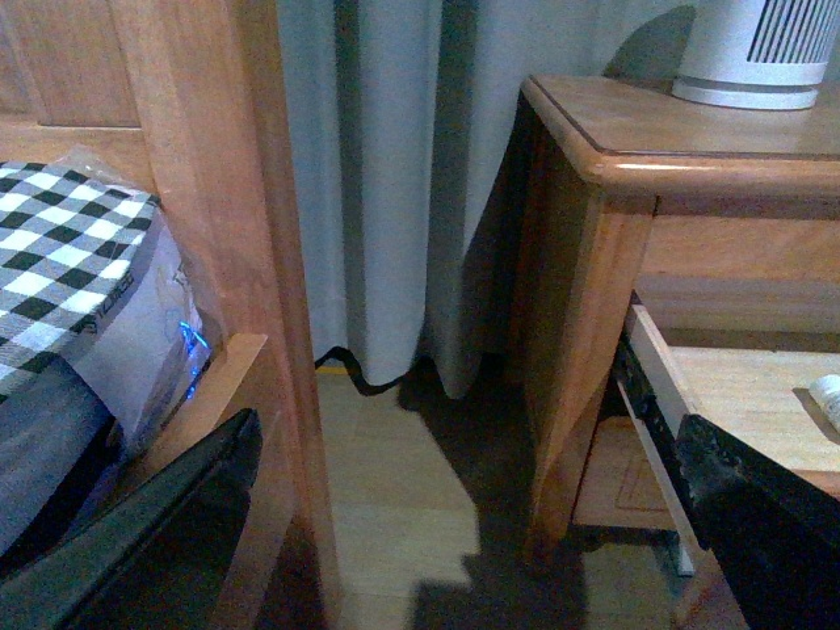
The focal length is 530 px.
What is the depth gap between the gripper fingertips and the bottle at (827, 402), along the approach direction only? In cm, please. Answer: Around 20.5 cm forward.
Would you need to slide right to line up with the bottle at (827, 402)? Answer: Yes.
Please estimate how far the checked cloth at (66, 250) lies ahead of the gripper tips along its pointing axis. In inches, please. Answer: 5.3 in along the approach axis.
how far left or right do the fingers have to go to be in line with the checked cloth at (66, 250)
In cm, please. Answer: 16.2 cm to the left, roughly.
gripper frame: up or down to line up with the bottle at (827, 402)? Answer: For pointing at the bottle at (827, 402), the required vertical shift in the end effector's frame is down.
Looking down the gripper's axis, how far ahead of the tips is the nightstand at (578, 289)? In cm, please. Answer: That'd be 29.3 cm.
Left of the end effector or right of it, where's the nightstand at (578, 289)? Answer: Confirmed: right.
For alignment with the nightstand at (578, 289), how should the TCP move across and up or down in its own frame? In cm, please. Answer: It's 11.7 cm to the right and 11.4 cm down in the gripper's frame.
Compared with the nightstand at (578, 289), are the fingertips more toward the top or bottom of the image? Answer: The fingertips are closer to the bottom edge than the nightstand at (578, 289).
